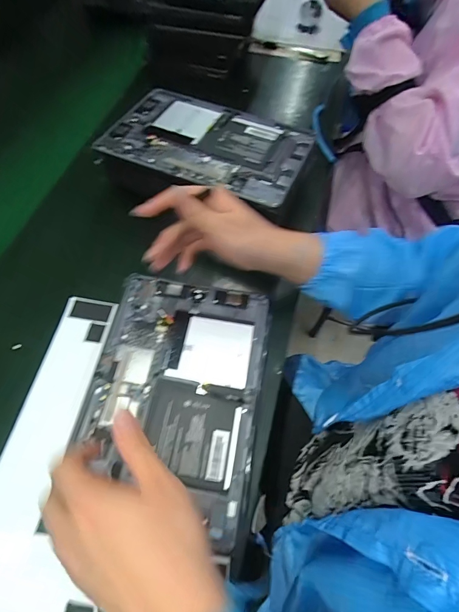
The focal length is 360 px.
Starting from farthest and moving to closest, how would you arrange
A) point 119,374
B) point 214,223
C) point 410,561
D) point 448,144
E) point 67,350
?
point 448,144, point 67,350, point 119,374, point 214,223, point 410,561

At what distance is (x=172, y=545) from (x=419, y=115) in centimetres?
53.5

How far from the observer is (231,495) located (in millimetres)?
325

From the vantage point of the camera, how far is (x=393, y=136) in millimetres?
480

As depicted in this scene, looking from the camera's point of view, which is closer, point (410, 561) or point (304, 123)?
point (410, 561)

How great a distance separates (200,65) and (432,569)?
0.775m

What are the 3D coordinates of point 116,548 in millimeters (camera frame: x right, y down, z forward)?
(-63, 135, 201)

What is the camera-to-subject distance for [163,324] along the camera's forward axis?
1.336 ft

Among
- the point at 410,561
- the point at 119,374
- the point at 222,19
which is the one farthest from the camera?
the point at 222,19

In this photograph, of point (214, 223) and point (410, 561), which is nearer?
point (410, 561)

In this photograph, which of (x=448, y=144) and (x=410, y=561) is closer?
(x=410, y=561)

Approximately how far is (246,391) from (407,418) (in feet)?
0.517

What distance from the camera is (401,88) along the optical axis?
0.466m

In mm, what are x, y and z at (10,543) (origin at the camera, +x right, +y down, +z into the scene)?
(-196, 212, 323)

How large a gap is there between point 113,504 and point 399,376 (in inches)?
8.04

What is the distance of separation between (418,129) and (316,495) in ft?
1.493

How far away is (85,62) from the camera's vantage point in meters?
1.055

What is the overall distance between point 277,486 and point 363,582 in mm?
340

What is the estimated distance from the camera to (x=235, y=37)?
621 millimetres

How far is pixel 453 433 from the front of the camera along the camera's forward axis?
214 millimetres

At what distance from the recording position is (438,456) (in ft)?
0.708

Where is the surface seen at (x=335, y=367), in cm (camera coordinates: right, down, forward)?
(16.6, 9.6, 56.5)

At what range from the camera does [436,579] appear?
16.6cm
